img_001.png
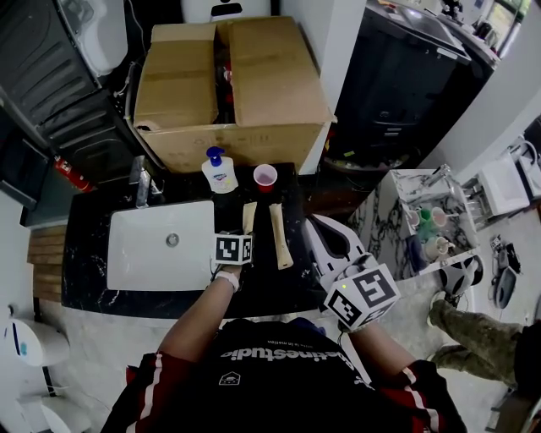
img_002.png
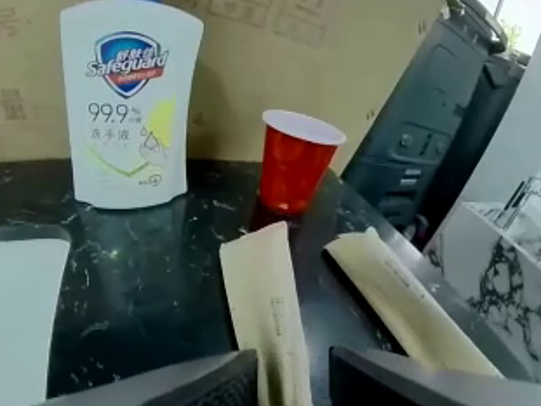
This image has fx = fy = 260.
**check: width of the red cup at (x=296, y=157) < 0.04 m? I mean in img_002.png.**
no

